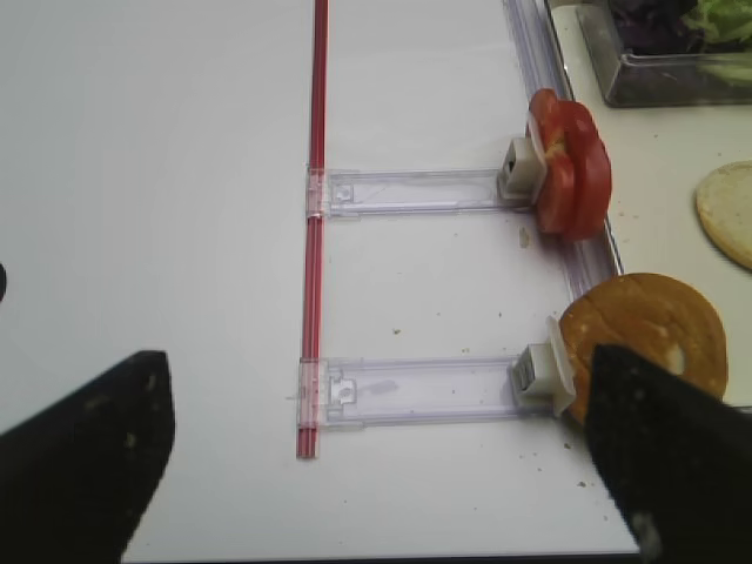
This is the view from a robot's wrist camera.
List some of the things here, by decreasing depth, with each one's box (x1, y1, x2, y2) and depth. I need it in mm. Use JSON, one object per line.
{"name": "purple lettuce", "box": [609, 0, 704, 55], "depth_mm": 436}
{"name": "clear plastic container", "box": [577, 0, 752, 108], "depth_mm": 412}
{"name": "white cutting board", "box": [552, 6, 752, 405], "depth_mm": 410}
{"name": "flat round bread", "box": [696, 161, 752, 269], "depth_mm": 391}
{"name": "red tomato slice", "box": [536, 152, 576, 234], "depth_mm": 335}
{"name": "red tomato slice", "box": [559, 101, 612, 241], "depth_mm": 328}
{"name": "red plastic strip", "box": [296, 0, 329, 458], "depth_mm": 317}
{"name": "brown bun", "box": [559, 274, 727, 424], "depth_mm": 275}

